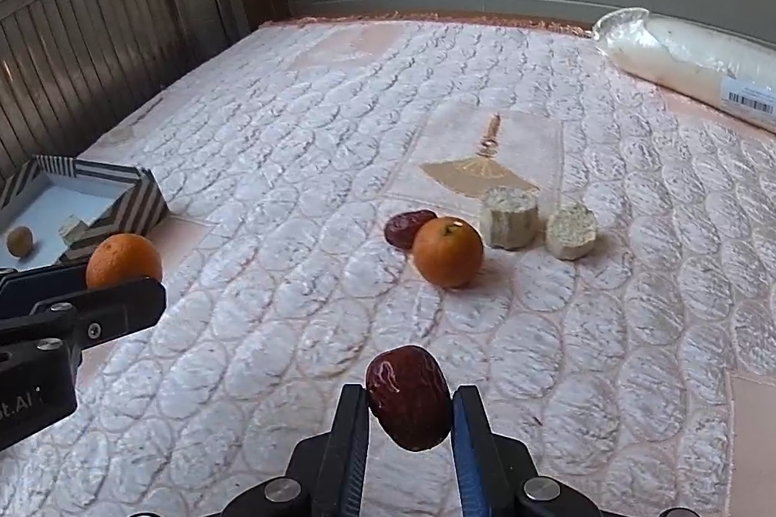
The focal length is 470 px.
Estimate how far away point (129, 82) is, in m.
0.56
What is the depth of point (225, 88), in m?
0.45
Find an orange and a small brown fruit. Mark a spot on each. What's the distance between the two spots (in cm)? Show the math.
Orange: pixel (125, 255), depth ~ 15.2 cm
Small brown fruit: pixel (406, 385), depth ~ 11.7 cm
Gap in the image plane ~ 11.0 cm
Depth gap = 15.2 - 11.7 = 3.5 cm
Distance = sqrt(gap in the image plane**2 + depth gap**2) = sqrt(11.0**2 + 3.5**2) = 11.5 cm
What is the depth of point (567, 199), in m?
0.26
